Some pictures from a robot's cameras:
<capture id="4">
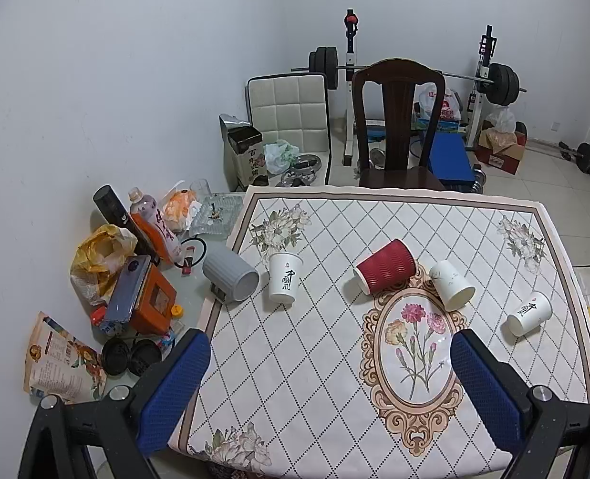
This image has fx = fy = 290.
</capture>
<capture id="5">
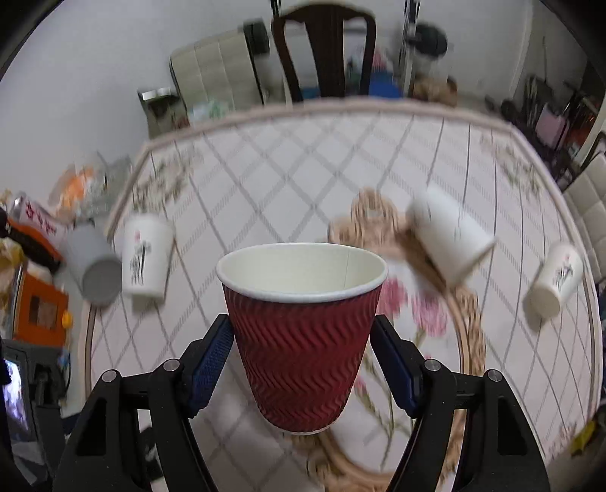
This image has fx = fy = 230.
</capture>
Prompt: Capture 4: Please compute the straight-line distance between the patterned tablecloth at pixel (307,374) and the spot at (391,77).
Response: 1.188 metres

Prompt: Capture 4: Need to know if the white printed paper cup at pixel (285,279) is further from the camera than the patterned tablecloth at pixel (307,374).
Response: Yes

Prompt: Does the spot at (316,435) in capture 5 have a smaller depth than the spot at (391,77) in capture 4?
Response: Yes

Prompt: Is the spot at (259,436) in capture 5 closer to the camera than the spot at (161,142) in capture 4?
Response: Yes

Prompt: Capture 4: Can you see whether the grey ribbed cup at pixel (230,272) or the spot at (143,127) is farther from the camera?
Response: The spot at (143,127)

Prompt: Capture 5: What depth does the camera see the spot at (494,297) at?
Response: 0.201 metres

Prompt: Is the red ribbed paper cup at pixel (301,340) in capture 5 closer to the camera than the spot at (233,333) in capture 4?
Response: Yes

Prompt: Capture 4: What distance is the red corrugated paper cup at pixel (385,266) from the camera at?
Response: 0.547 metres

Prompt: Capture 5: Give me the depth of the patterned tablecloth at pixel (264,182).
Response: 0.306 metres

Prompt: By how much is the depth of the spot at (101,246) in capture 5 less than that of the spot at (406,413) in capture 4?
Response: 0.191 metres

